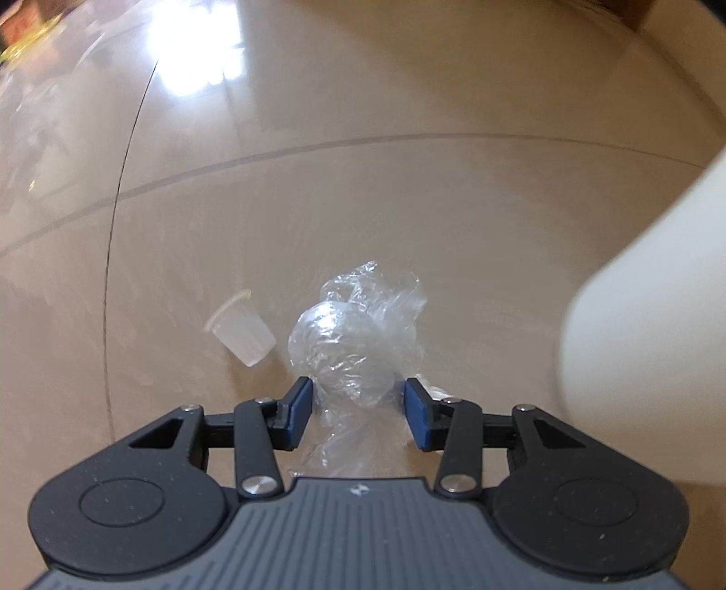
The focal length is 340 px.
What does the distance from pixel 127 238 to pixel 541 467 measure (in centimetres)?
34.7

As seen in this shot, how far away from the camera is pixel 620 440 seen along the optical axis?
0.583 ft

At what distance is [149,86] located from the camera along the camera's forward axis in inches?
13.65

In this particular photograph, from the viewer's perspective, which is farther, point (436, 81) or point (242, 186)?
point (436, 81)

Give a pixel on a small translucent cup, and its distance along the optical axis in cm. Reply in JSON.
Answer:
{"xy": [241, 329], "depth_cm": 23.9}

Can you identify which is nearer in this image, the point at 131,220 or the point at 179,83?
the point at 131,220

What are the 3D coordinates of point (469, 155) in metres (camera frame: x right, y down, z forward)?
(0.116, -0.162, 0.328)

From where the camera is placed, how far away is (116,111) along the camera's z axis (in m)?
0.33

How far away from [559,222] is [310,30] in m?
0.47

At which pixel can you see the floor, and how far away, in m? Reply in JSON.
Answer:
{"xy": [409, 204], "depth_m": 0.296}

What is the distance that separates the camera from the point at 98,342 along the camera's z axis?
22.7 cm

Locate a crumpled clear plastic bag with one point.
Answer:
[356, 336]

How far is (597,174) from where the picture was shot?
13.79 inches

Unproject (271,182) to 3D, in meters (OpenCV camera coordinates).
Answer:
(-0.084, -0.115, 0.293)

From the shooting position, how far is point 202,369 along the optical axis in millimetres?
232

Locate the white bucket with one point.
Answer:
[658,341]

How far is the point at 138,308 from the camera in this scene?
0.793ft

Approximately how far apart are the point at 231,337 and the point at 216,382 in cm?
3.5

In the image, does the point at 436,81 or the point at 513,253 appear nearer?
the point at 513,253

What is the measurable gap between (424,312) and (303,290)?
0.10m

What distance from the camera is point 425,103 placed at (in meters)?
0.35
